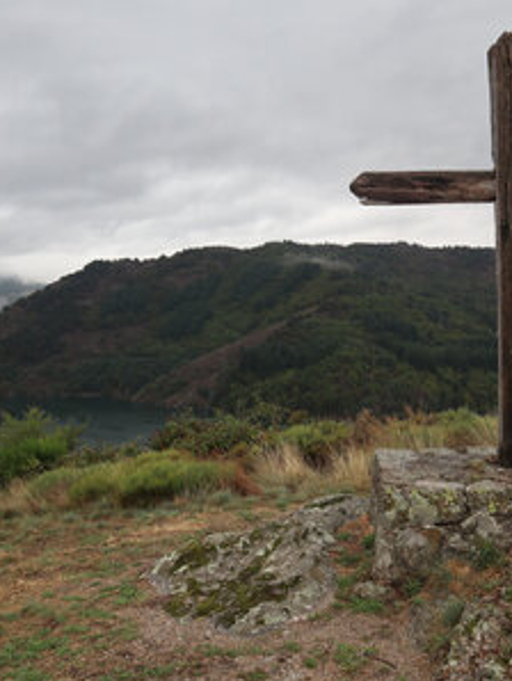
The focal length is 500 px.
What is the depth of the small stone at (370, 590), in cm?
333.9
